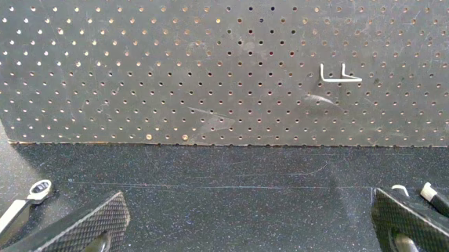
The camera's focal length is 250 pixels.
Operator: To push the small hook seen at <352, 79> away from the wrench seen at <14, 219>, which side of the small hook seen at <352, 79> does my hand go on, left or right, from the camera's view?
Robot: left
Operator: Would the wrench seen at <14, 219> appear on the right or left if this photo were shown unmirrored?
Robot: left
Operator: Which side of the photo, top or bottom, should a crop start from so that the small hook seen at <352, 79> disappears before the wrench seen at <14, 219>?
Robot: top
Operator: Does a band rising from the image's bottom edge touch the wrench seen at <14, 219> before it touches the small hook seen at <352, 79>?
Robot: yes
